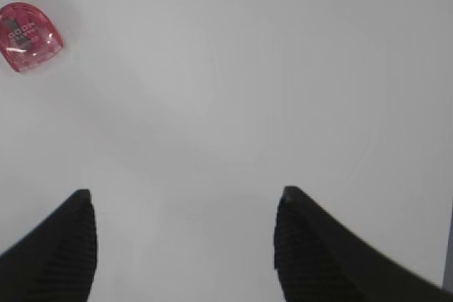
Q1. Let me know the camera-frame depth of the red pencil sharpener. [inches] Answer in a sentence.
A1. The estimated depth of the red pencil sharpener from the camera is 10.4 inches.

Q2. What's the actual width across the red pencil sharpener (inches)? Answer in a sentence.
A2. To grasp the red pencil sharpener, the gripper must open about 1.4 inches.

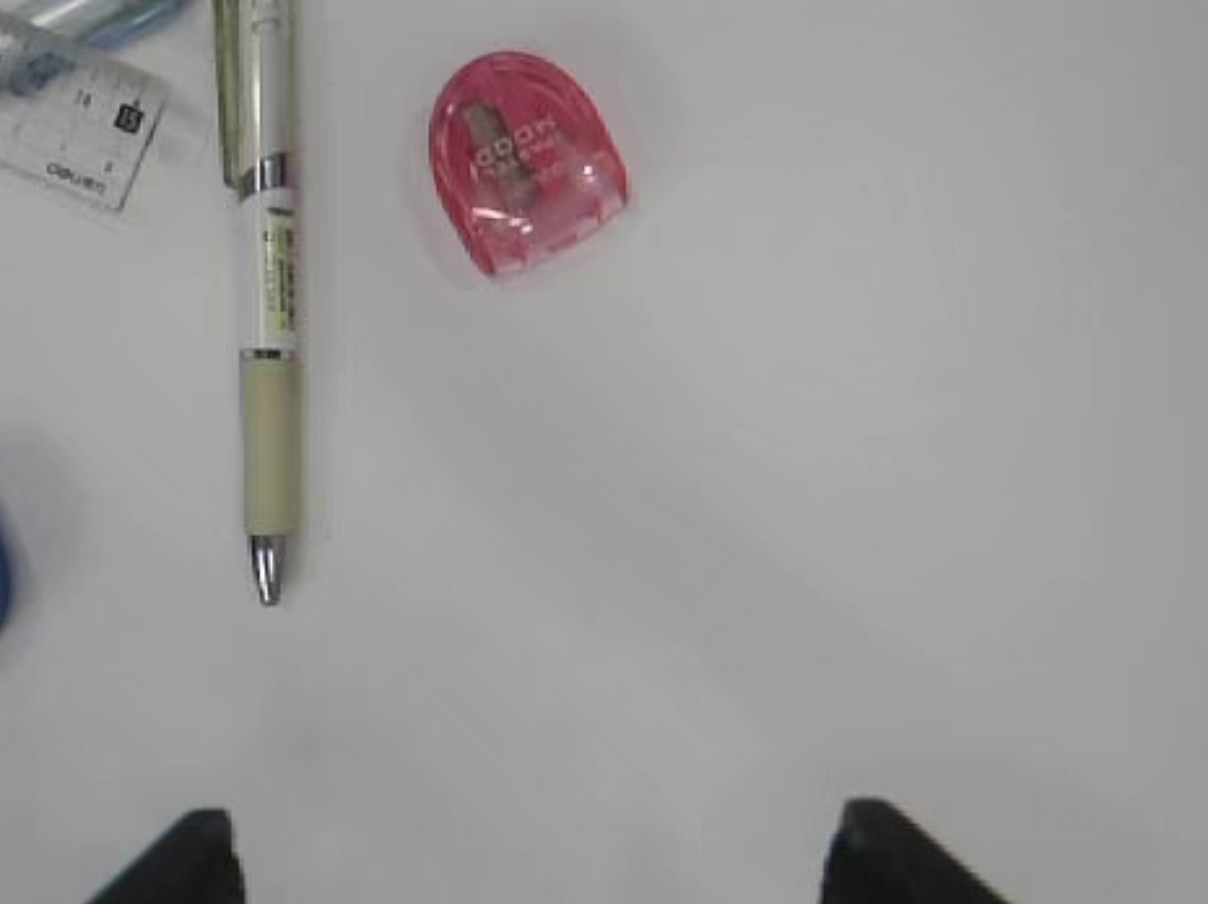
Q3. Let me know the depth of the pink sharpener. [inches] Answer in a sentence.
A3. The estimated depth of the pink sharpener from the camera is 10.4 inches.

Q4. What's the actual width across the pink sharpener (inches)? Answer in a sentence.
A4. To grasp the pink sharpener, the gripper must open about 1.5 inches.

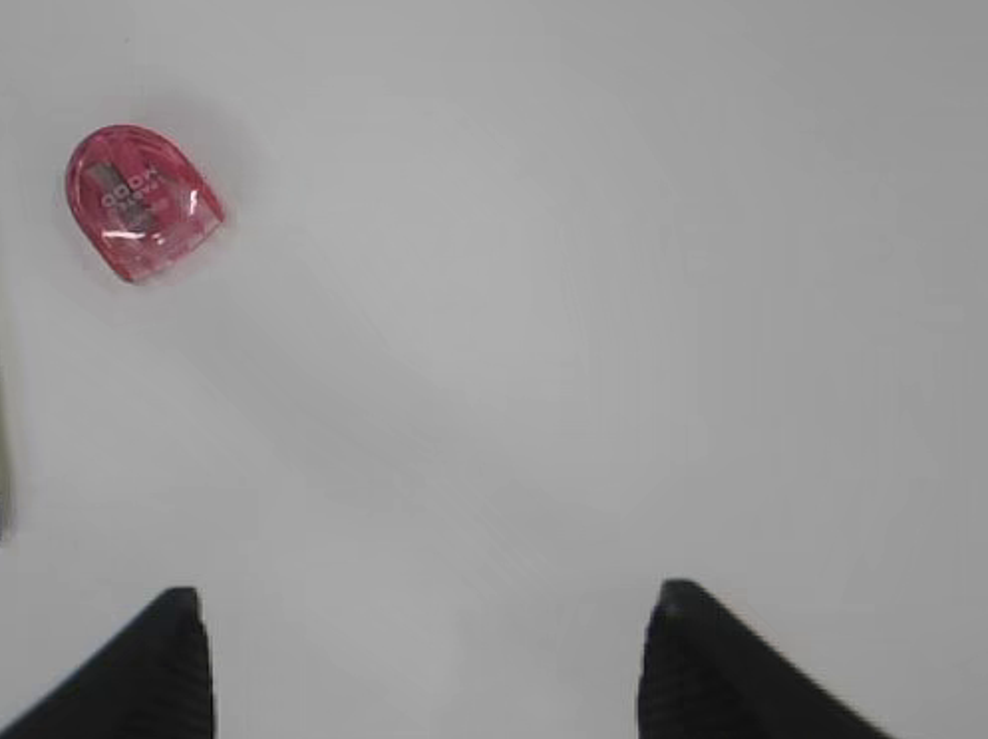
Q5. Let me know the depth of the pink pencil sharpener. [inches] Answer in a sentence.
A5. The estimated depth of the pink pencil sharpener from the camera is 11.1 inches.

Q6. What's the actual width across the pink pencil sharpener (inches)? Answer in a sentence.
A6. To grasp the pink pencil sharpener, the gripper must open about 1.4 inches.

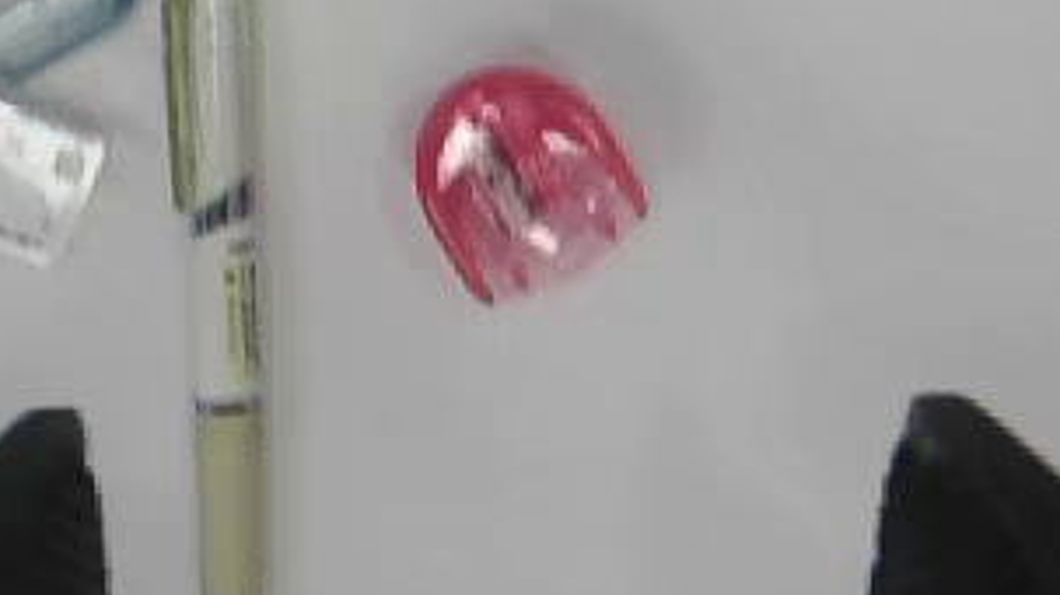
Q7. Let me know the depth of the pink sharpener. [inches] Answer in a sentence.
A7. The estimated depth of the pink sharpener from the camera is 12.0 inches.

